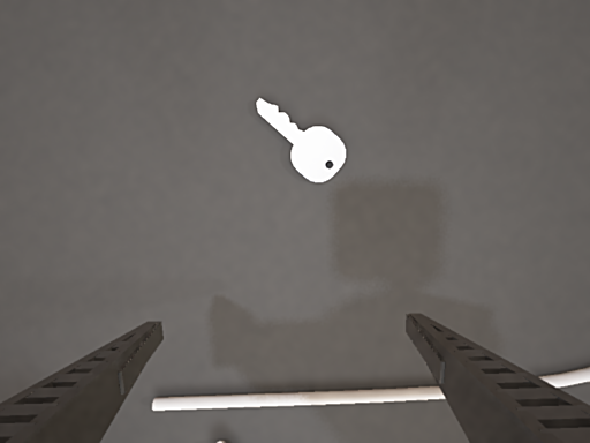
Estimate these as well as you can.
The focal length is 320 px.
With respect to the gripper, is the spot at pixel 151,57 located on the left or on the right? left
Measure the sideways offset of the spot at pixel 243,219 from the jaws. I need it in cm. left: 1.9 centimeters
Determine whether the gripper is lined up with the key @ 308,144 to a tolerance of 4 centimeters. no
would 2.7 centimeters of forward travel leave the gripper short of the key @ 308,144 yes
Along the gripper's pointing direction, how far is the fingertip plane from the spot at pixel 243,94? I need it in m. 0.046 meters
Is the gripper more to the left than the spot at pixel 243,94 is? no
